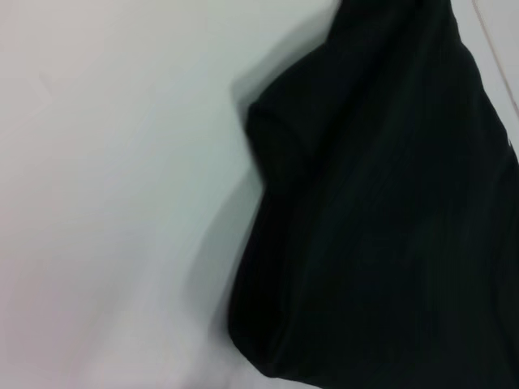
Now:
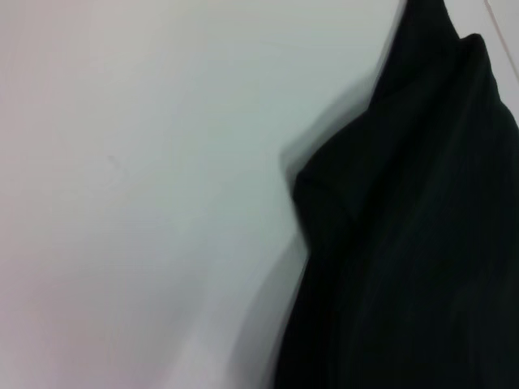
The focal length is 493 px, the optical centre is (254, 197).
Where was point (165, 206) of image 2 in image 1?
[105, 134]
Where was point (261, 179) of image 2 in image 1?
[211, 111]
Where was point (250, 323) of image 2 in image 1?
[202, 257]
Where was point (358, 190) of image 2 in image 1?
[313, 125]
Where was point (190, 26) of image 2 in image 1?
out of view
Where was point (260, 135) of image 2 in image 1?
[210, 65]
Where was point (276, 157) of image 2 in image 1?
[227, 89]
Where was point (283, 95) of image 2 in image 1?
[234, 22]
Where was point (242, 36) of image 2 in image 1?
out of view
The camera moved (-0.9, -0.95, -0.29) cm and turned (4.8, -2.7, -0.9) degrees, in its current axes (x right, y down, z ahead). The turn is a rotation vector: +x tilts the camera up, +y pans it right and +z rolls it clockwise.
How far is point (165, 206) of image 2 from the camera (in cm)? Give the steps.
In image 1: (105, 134)
Lens distortion: small
Without the rotation = (105, 134) rotated by (-4.8, 2.7, 0.9) degrees = (132, 174)
Disparity in x = 132 - 165 = -33 px
Pixels from centre = 132 - 254 = -122 px
Depth = (focal length * move right - pixels from centre * move ahead) / disparity = (493 * (-0.9) - (-122) * (-0.29)) / (-33) = (-443.7 - 35.38) / (-33) = -479.08 / (-33) = 14.5 cm
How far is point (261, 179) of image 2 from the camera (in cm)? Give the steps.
In image 1: (211, 111)
Lens distortion: small
Without the rotation = (211, 111) rotated by (-4.8, 2.7, 0.9) degrees = (236, 153)
Disparity in y = 153 - 179 = -26 px
Pixels from centre = 153 - 197 = -44 px
Depth = (focal length * move down - pixels from centre * move ahead) / disparity = (493 * (-0.95) - (-44) * (-0.29)) / (-26) = (-468.35 - 12.76) / (-26) = -481.11 / (-26) = 18.5 cm
